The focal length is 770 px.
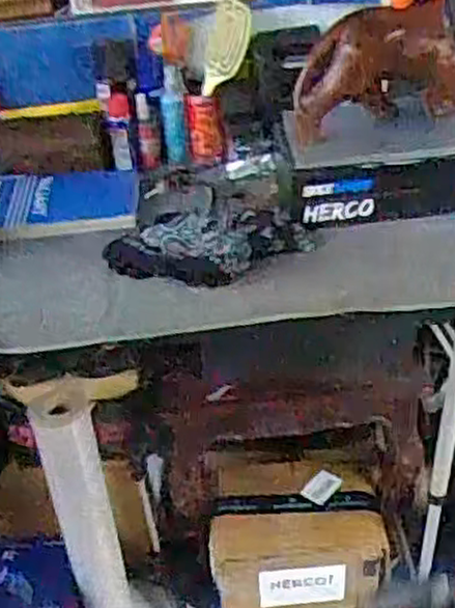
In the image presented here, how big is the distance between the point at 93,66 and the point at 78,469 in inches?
26.07

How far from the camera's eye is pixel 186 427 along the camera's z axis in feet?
4.242

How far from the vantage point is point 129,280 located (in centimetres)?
102.2

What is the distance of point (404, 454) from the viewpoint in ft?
4.260

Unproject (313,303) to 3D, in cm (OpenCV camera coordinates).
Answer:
(10.7, 0.0, 96.2)

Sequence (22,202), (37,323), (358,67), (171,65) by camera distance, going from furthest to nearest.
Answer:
(171,65) > (22,202) > (358,67) > (37,323)

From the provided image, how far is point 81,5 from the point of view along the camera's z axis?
128.9cm

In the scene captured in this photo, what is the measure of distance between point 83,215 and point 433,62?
54.4 centimetres

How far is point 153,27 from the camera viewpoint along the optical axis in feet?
4.161

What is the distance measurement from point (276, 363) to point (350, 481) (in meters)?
0.268

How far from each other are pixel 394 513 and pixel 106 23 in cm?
94.5

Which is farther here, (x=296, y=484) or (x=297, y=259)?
(x=296, y=484)

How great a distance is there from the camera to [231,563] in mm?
1246

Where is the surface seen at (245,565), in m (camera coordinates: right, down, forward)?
(0.029, 0.433, 1.239)

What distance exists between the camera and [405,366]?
1.230 meters

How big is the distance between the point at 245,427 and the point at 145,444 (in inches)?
6.81

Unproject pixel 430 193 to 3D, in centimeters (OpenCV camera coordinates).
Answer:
(28.0, -15.0, 108.9)

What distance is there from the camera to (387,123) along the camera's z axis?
1.087m

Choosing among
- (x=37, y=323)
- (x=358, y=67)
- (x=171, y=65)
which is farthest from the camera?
(x=171, y=65)

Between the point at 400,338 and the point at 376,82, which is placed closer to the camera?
the point at 376,82

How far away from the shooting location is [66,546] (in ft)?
4.345

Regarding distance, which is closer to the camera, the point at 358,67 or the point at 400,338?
the point at 358,67

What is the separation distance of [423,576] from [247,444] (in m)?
0.396
